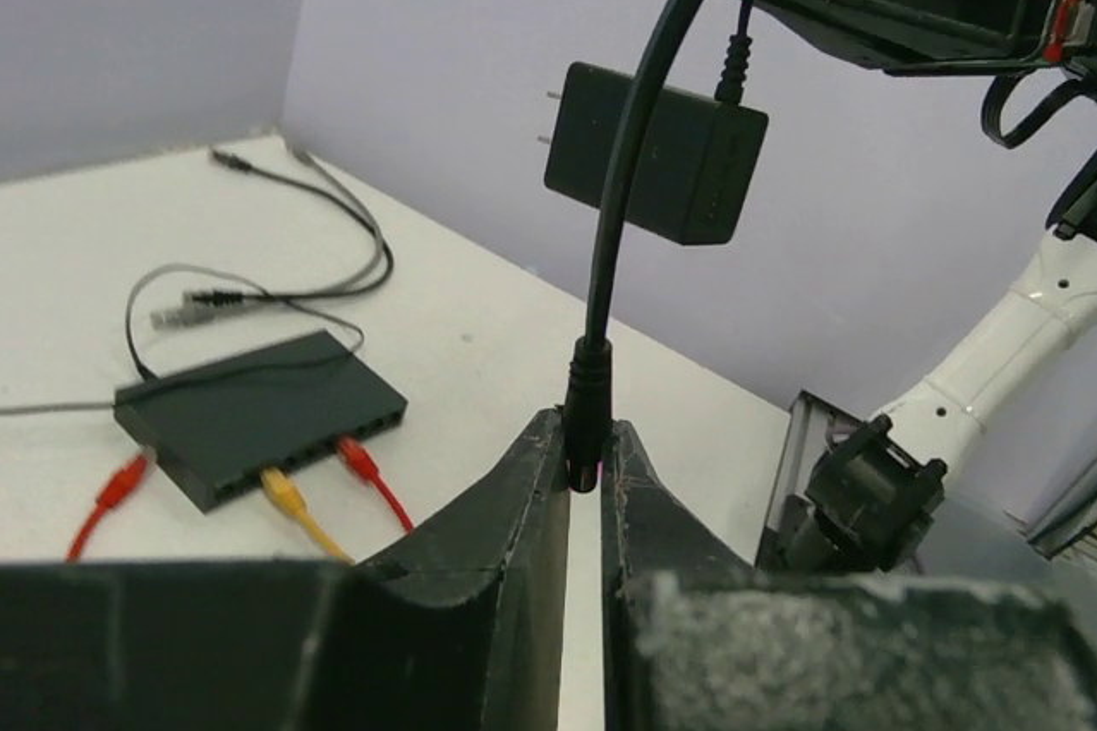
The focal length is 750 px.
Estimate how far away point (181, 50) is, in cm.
75.3
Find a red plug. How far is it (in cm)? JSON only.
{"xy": [361, 464], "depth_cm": 50.1}
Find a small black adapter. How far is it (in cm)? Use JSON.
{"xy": [249, 414], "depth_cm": 48.5}
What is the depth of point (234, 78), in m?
0.832
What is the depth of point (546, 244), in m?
0.881
